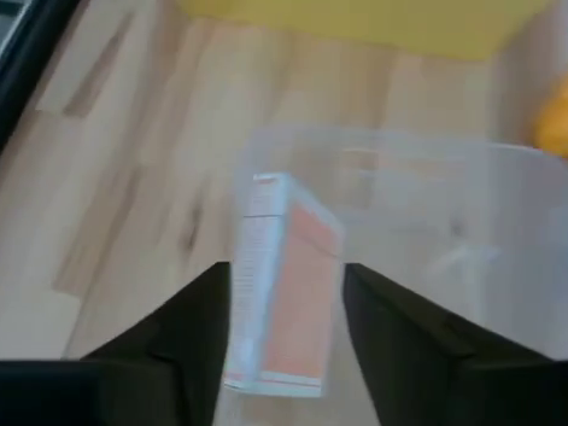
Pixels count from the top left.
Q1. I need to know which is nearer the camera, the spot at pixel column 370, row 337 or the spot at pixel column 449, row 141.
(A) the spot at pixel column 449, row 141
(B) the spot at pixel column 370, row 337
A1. B

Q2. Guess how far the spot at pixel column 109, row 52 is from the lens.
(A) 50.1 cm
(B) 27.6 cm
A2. B

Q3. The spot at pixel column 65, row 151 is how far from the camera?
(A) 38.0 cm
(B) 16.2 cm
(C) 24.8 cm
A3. C

